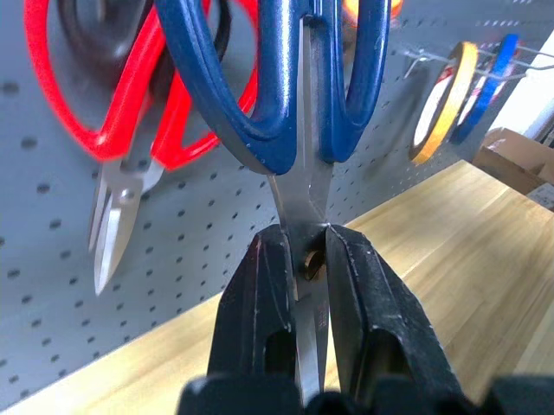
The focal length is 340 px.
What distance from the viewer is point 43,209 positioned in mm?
181

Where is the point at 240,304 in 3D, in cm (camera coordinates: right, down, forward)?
(-0.7, 1.9, 6.9)

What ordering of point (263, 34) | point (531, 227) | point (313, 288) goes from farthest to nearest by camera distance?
point (531, 227)
point (313, 288)
point (263, 34)

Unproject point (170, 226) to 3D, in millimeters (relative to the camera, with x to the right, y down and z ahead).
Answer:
(-77, 13, 251)

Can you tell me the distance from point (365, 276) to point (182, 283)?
0.254 m

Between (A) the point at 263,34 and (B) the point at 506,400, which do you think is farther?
(A) the point at 263,34

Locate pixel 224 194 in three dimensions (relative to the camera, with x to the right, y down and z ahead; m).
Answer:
(-0.040, -0.012, 0.267)

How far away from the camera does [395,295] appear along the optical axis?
71mm

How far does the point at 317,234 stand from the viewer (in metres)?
0.105

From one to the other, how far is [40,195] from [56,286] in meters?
0.074

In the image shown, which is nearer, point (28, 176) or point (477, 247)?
point (28, 176)

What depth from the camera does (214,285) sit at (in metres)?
0.336

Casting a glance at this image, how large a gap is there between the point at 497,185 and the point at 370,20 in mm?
639

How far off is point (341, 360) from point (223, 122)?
0.059 metres

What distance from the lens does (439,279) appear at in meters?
0.419

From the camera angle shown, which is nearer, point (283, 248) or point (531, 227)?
point (283, 248)

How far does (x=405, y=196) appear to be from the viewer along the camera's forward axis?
0.526 metres

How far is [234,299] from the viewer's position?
72mm

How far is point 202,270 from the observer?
1.009 ft

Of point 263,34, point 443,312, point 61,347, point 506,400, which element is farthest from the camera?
point 443,312

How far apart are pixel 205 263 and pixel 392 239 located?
26.0 cm

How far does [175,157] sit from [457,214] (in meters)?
0.494

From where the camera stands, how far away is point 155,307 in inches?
11.78
